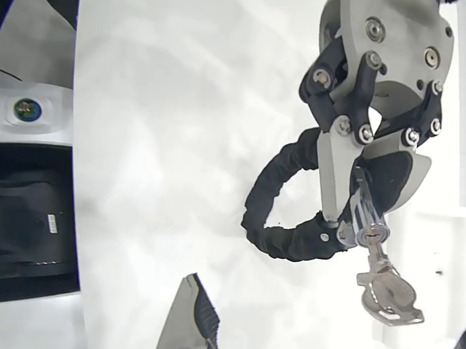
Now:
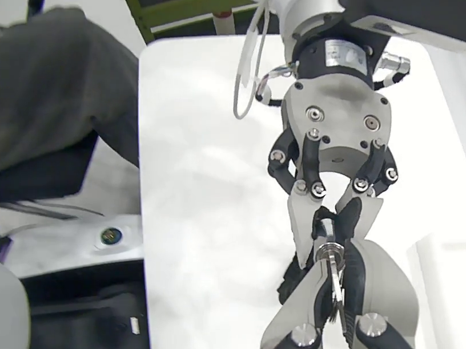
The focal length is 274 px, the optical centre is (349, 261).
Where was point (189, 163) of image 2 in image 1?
[146, 39]
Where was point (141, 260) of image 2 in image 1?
[67, 149]
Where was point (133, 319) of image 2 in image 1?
[51, 216]
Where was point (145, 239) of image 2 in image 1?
[76, 124]
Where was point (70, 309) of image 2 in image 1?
out of view
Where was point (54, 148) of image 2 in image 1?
out of view
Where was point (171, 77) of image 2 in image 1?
out of view
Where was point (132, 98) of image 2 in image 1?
out of view
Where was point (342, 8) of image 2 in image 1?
out of view
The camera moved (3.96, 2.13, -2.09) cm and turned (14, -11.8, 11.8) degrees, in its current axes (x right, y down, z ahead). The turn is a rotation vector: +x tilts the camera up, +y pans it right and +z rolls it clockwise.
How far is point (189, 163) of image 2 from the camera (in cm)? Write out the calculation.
In image 1: (146, 39)
Lens distortion: too large to triangulate
Depth by eye ≈ 44.6 cm
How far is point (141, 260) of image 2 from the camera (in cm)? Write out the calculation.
In image 1: (67, 149)
Lens distortion: too large to triangulate
Depth by eye ≈ 62.4 cm
